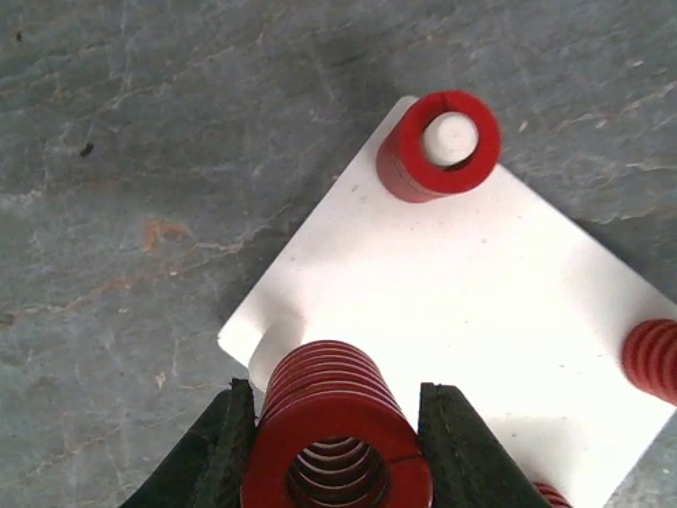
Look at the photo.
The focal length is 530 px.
the white base plate at (474,288) depth from viewpoint	0.206 meters
the short red spring at (411,171) depth from viewpoint	0.151 meters
the large red spring at (335,418) depth from viewpoint	0.084 meters
the surface at (251,197) depth from viewpoint	0.219 meters
